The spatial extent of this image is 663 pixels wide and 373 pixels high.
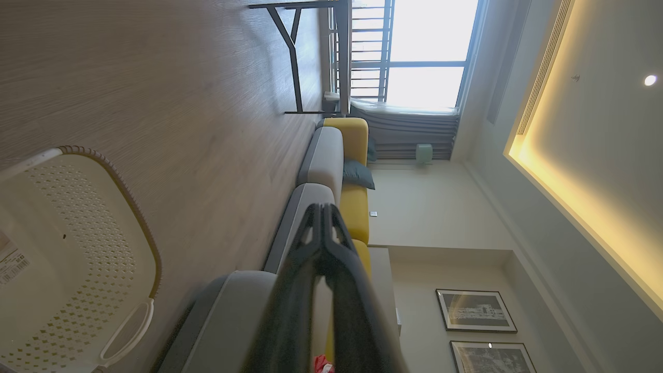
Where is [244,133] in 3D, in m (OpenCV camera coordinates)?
(-0.383, -0.201, 1.144)

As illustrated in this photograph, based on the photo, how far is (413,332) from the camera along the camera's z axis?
7.064 feet

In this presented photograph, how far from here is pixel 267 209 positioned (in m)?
1.436

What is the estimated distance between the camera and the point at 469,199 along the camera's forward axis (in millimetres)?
3199

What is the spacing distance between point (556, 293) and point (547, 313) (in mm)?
192

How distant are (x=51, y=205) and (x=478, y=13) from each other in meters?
4.144

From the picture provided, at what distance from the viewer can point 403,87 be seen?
378.6 cm

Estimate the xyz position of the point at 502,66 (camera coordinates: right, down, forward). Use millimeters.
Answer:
(2180, -1401, 3114)

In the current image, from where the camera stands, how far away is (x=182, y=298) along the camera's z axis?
73.8 cm

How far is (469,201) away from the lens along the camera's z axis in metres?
3.162

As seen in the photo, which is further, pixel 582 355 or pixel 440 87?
pixel 440 87

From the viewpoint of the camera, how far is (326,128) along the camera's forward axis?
288.3 cm

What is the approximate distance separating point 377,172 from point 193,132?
10.434 feet

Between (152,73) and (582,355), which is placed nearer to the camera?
(152,73)

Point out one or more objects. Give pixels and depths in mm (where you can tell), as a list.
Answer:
- basket (129,244): 433 mm
- clothing (322,364)
- seat (227,321): 652 mm

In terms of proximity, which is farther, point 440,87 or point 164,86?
point 440,87

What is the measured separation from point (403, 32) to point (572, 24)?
1.818 m

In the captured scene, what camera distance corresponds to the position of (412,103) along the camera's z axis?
12.775ft
